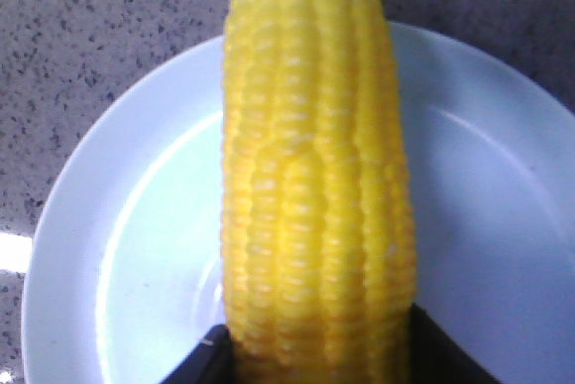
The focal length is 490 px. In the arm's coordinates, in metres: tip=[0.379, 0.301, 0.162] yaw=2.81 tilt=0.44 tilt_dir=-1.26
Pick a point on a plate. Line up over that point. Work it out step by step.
Plate: pixel (525, 204)
Going straight down, the gripper lands at: (326, 359)
Error right in the picture: about 0.048 m
Error up in the picture: about 0.037 m
Picture right, in the arm's axes = (cos(yaw), sin(yaw)) = (cos(2.81), sin(2.81)) = (-0.946, 0.326)
Picture up, in the arm's axes = (-sin(yaw), cos(yaw)) = (-0.326, -0.946)
Move = error right * picture right + error up * picture up = 0.048 * (-0.946, 0.326) + 0.037 * (-0.326, -0.946) = (-0.057, -0.019) m
Goal = tip + move = (0.379, 0.301) + (-0.057, -0.019) = (0.322, 0.282) m
Length of the move = sqrt((-0.057)^2 + (-0.019)^2) = 0.060 m
Lined up before the move (within 0.02 m)? 0.060 >= 0.02, so no
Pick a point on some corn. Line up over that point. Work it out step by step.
Corn: pixel (320, 259)
Going straight down, the gripper lands at: (326, 359)
Error right in the picture: about 0.004 m
Error up in the picture: about 0.026 m
Picture right, in the arm's axes = (cos(yaw), sin(yaw)) = (cos(2.81), sin(2.81)) = (-0.946, 0.326)
Picture up, in the arm's axes = (-sin(yaw), cos(yaw)) = (-0.326, -0.946)
Move = error right * picture right + error up * picture up = 0.004 * (-0.946, 0.326) + 0.026 * (-0.326, -0.946) = (-0.012, -0.023) m
Goal = tip + move = (0.379, 0.301) + (-0.012, -0.023) = (0.367, 0.278) m
Length of the move = sqrt((-0.012)^2 + (-0.023)^2) = 0.026 m
Lined up before the move (within 0.02 m)? 0.026 >= 0.02, so no
